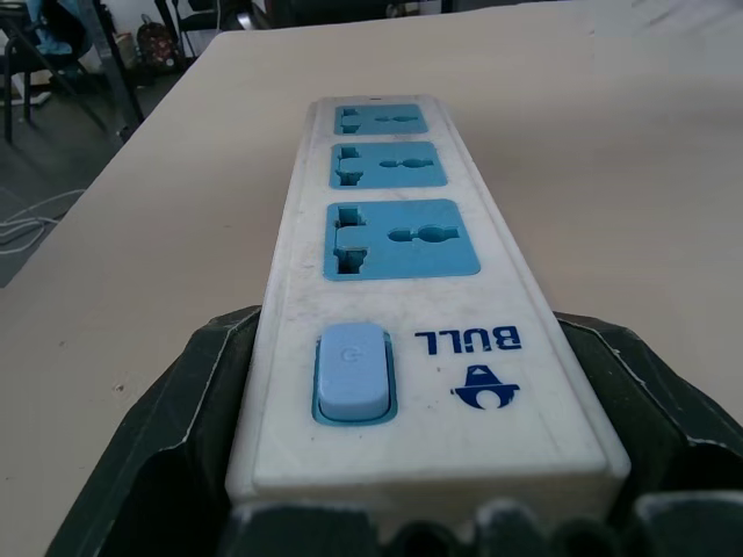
how wide the blue switch is?
1.0 cm.
How much is the distance from the blue switch at (352, 388) to the power strip at (419, 389)?
1.0 cm.
